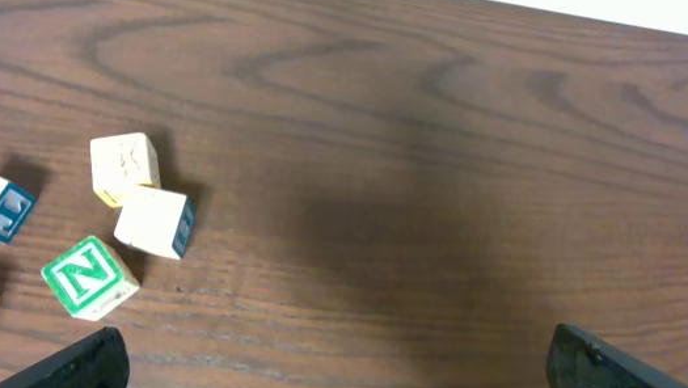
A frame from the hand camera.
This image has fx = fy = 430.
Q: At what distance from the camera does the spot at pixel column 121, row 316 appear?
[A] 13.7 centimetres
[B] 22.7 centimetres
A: B
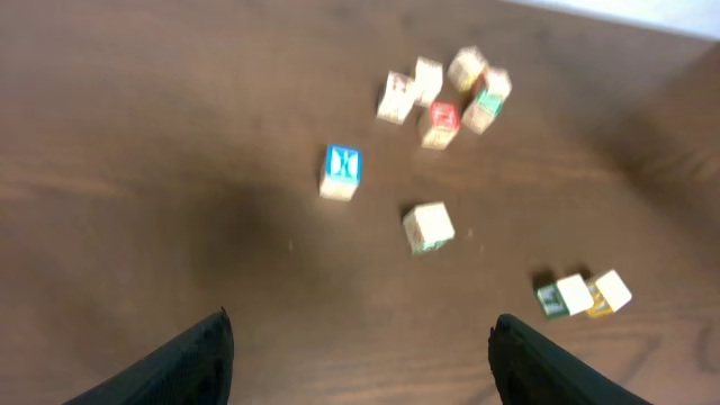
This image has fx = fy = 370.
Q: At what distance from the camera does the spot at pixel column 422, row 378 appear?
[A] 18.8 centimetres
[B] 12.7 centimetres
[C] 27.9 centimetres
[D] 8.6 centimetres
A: C
